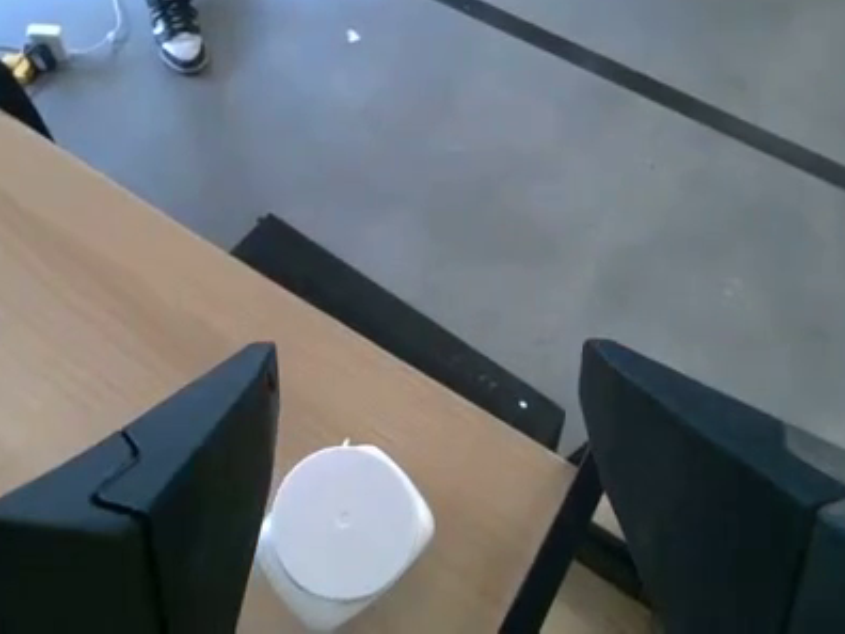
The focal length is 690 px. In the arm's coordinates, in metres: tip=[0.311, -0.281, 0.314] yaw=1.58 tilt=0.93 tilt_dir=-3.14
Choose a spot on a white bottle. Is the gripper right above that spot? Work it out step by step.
White bottle: at (348, 526)
Going straight down, the gripper lands at: (411, 503)
Gap right in the image ≈ -0.017 m
Gap up in the image ≈ -0.006 m
Image right, in the arm's axes = (cos(yaw), sin(yaw)) = (cos(1.58), sin(1.58)) = (-0.009, 1.000)
Image up, in the arm's axes = (-sin(yaw), cos(yaw)) = (-1.000, -0.009)
Move = gap right × image right + gap up × image up = -0.017 × (-0.009, 1.000) + (-0.006) × (-1.000, -0.009) = (0.006, -0.017) m
Target = tip + move = (0.311, -0.281) + (0.006, -0.017) = (0.317, -0.298) m
Length of the move = √(0.006² + (-0.017)²) = 0.018 m
Lined up (within 0.02 m)? 0.018 < 0.02, so yes
